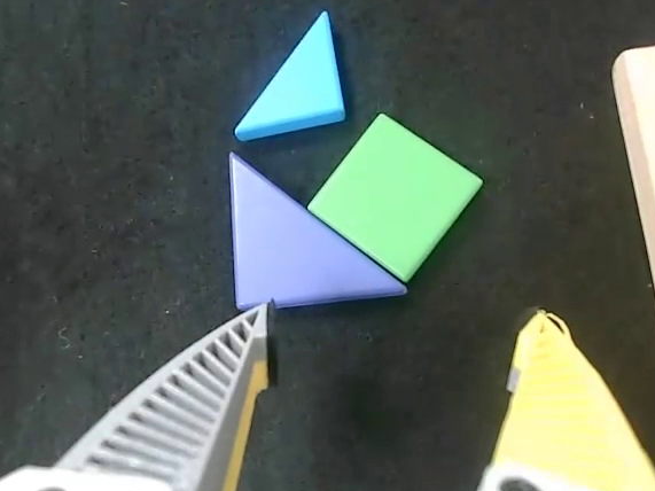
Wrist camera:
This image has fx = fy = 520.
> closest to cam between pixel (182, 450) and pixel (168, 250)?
pixel (182, 450)
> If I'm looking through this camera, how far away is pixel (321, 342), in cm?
14.6 cm
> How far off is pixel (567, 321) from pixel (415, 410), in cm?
4.5 cm
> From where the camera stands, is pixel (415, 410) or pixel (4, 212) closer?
pixel (415, 410)
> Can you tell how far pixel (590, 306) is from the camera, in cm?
14.0 cm
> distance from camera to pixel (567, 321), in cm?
14.0 cm
